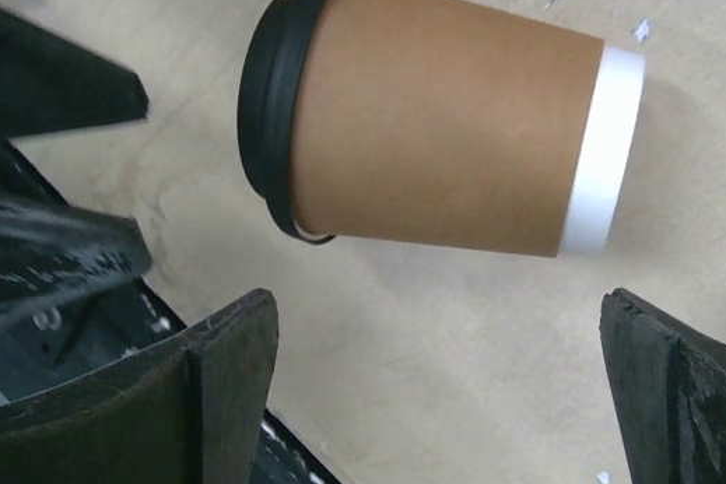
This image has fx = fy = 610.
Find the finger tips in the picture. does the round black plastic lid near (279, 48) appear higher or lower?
The round black plastic lid near (279, 48) is higher in the picture.
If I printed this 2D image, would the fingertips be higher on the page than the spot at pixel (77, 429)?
Yes.
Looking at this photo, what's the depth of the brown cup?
About 15.8 centimeters from the camera.
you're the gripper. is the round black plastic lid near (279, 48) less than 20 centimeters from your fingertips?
yes
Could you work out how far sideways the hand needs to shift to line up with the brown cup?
0.3 centimeters to the left to line up with the brown cup.
